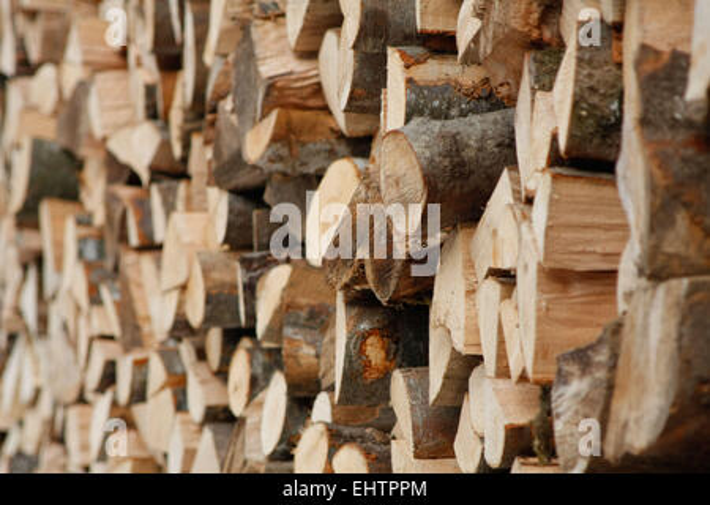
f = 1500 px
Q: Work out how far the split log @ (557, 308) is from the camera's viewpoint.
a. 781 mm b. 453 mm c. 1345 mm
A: c. 1345 mm
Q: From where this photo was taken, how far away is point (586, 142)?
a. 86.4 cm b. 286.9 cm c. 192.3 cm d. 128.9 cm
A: d. 128.9 cm
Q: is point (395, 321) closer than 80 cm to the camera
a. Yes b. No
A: b. No
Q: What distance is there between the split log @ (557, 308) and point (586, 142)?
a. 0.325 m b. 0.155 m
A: b. 0.155 m
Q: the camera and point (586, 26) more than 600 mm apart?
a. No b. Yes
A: b. Yes
